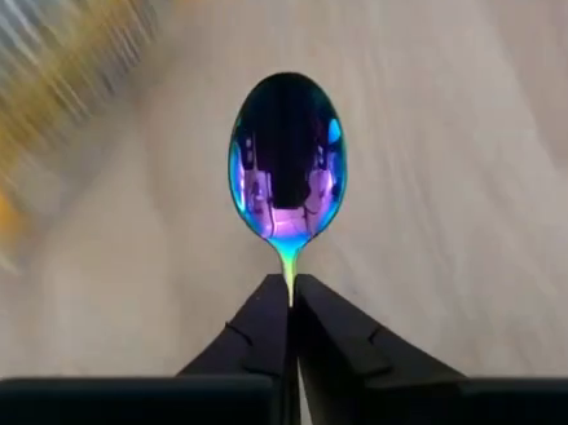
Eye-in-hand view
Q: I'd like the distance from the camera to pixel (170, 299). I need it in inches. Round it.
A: About 5 in.
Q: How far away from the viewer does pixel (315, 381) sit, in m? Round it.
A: About 0.08 m.
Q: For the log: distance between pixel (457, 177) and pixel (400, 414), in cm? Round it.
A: About 12 cm.
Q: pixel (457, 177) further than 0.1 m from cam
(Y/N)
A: Y.
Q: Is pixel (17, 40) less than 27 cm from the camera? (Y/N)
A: Y.
